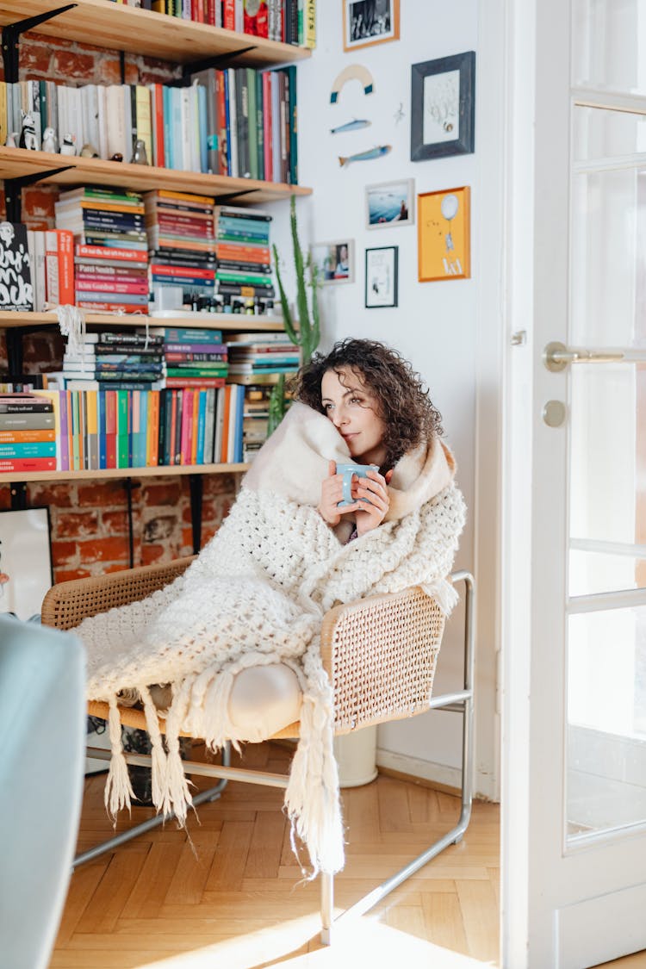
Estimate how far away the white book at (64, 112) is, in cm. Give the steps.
Edges: (59, 86), (61, 146)
True size ≈ 15.4 cm
Size in pixels = √((61 - 59)² + (146 - 86)²) = 60 px
Focal length ≈ 1080 px
Depth = focal length · true size / size in pixels = 1080 · 15.4 / 60 = 277.2 cm
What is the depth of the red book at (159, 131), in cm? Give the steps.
Edges: (157, 84), (159, 167)
True size ≈ 22.3 cm
Size in pixels = √((159 - 157)² + (167 - 84)²) = 83 px
Depth = focal length · true size / size in pixels = 1080 · 22.3 / 83 = 290.2 cm
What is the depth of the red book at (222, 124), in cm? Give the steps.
Edges: (220, 71), (222, 175)
True size ≈ 29.3 cm
Size in pixels = √((222 - 220)² + (175 - 71)²) = 104 px
Depth = focal length · true size / size in pixels = 1080 · 29.3 / 104 = 304.3 cm
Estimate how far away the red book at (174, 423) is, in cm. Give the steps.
Edges: (176, 391), (173, 465)
True size ≈ 20.2 cm
Size in pixels = √((176 - 173)² + (465 - 391)²) = 74 px
Depth = focal length · true size / size in pixels = 1080 · 20.2 / 74 = 294.8 cm
